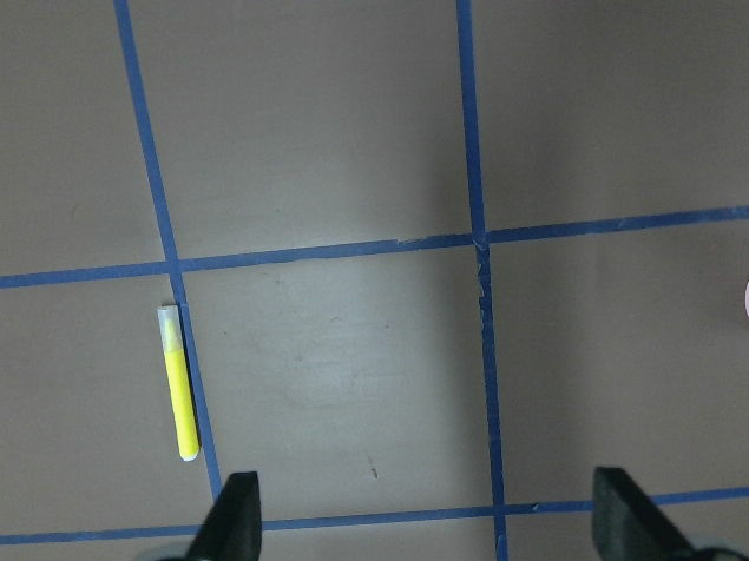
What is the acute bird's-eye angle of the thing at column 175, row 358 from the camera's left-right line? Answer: 86°.
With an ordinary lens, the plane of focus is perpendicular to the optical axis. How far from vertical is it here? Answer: 77°.
